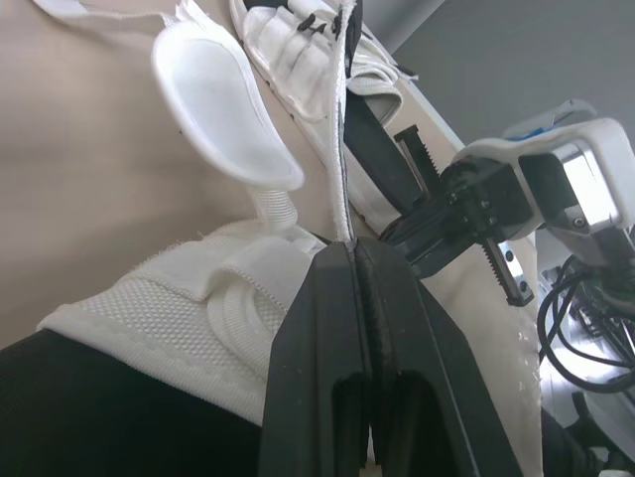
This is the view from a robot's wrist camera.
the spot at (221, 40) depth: 16.3 cm
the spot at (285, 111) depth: 30.4 cm
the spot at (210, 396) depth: 8.7 cm
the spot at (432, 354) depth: 6.0 cm
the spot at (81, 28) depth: 21.7 cm
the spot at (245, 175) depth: 13.5 cm
